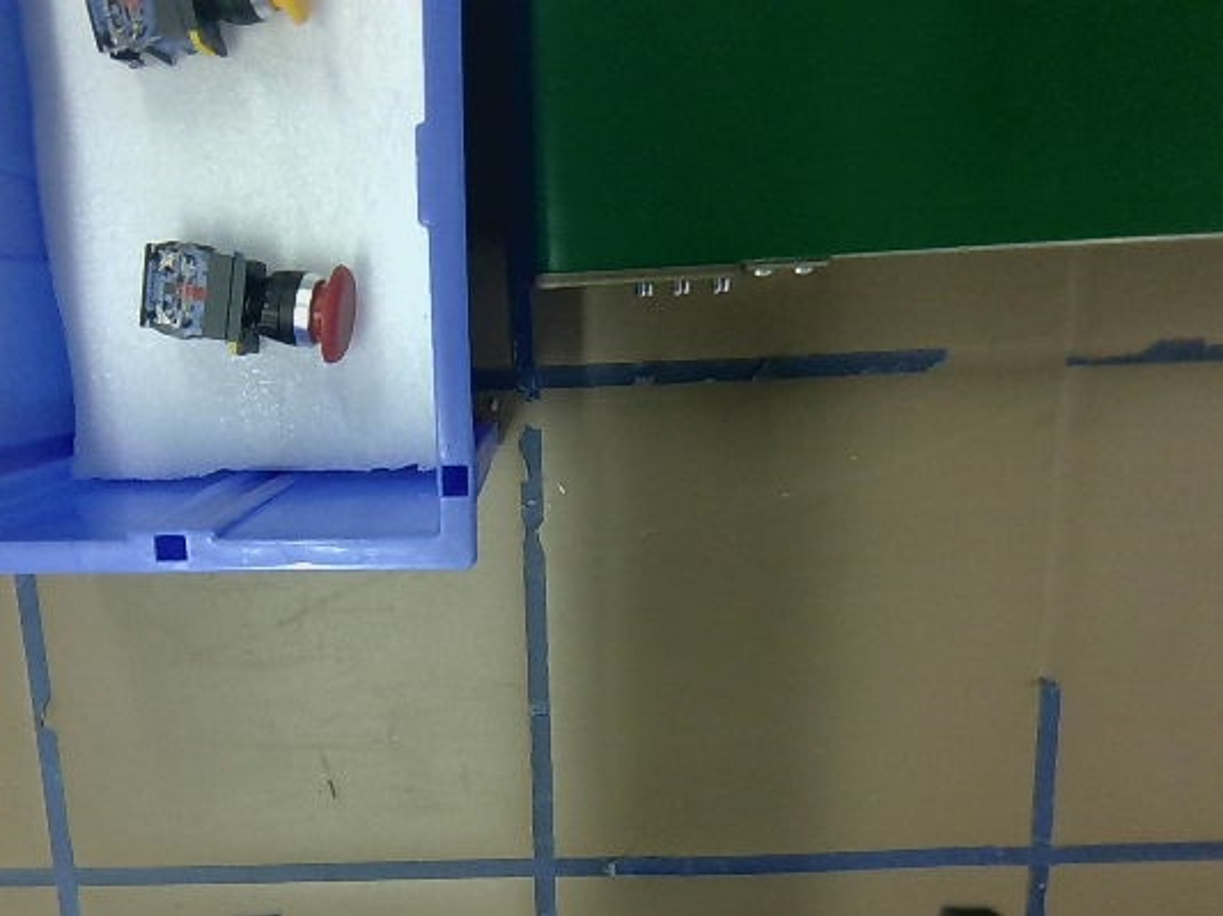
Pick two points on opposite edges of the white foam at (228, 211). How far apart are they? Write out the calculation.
Physical size ≈ 16.5 cm
Edges: (223, 61), (237, 467)
Size in the image = √((237 − 223)² + (467 − 61)²) = 406 px
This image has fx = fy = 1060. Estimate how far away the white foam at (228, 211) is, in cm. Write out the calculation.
Depth = focal length × physical size / size in the image = 1060 × 16.5 / 406 = 43.1 cm
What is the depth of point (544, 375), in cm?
46.1
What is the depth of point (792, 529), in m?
0.475
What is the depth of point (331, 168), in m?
0.435
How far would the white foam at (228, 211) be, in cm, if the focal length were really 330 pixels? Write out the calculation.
Depth = focal length × physical size / size in the image = 330 × 16.5 / 406 = 13.4 cm
